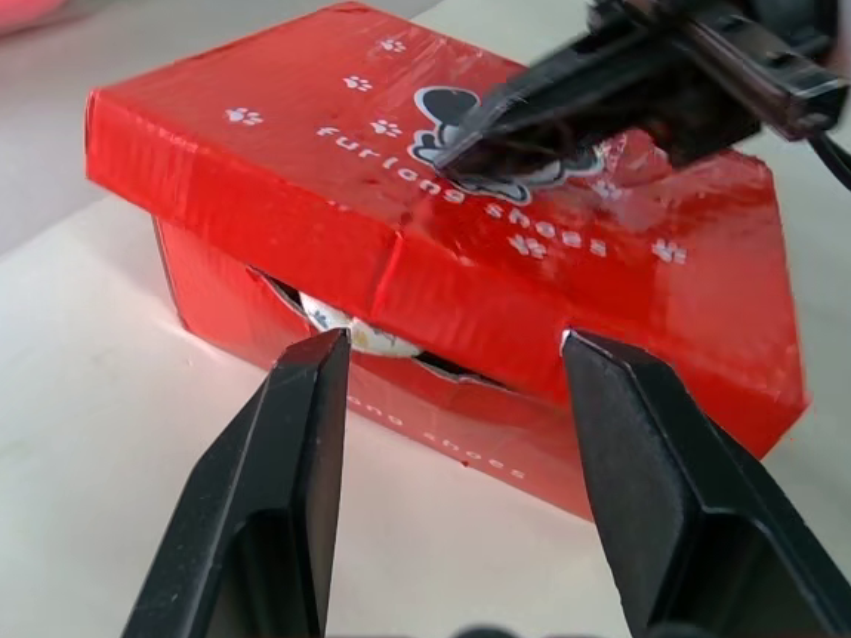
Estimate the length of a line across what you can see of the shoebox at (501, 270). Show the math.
True size ≈ 20.8 cm
Edge pixels: (89, 105), (806, 392)
Size in pixels = √((806 - 89)² + (392 - 105)²) = 772 px
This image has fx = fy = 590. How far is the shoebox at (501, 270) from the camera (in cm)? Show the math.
Depth = focal length · true size / size in pixels = 590 · 20.8 / 772 = 15.9 cm
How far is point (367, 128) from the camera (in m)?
0.194
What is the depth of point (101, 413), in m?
0.206
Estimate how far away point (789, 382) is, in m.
0.144
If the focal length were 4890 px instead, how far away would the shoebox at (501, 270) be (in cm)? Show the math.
Depth = focal length · true size / size in pixels = 4890 · 20.8 / 772 = 131.8 cm
